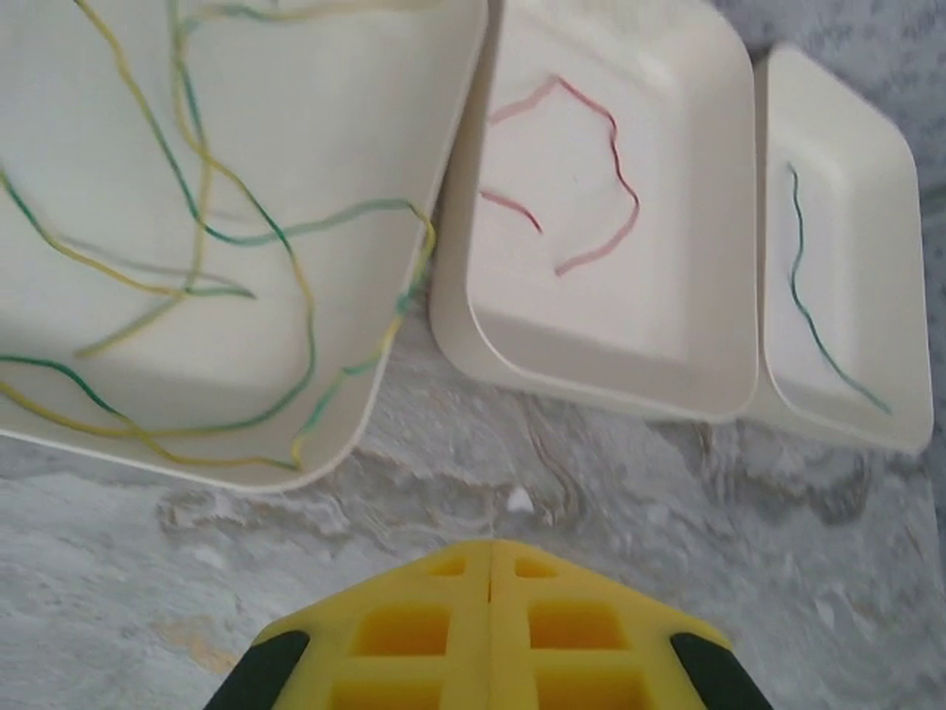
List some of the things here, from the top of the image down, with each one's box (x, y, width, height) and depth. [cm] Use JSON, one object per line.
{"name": "white tray", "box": [0, 0, 488, 488], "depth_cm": 38.2}
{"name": "white tray", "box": [432, 0, 325, 422], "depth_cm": 50.5}
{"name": "white tray", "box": [748, 46, 185, 407], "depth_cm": 64.8}
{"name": "green and yellow wire", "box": [0, 166, 254, 133], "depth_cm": 29.8}

